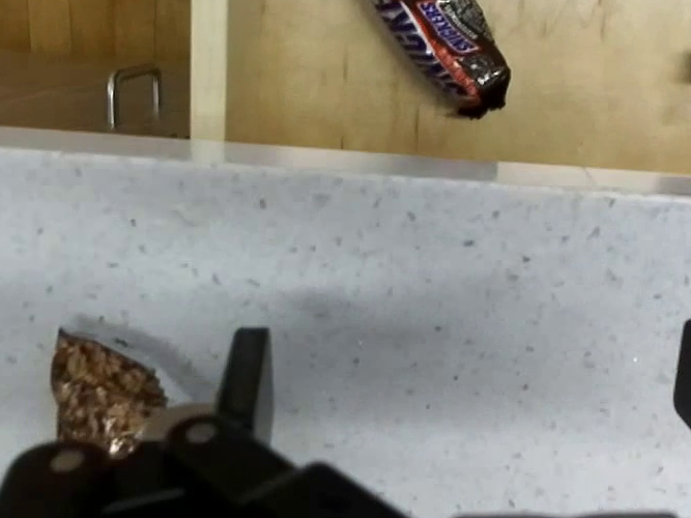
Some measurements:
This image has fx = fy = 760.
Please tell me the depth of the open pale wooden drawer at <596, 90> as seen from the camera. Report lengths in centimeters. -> 34.8 cm
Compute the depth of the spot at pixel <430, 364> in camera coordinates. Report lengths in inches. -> 8.8 in
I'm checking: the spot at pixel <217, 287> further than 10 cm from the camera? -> yep
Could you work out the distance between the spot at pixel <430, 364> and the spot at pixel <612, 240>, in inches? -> 2.4 in
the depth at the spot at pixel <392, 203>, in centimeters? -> 20.9 cm
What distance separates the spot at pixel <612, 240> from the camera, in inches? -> 8.3 in
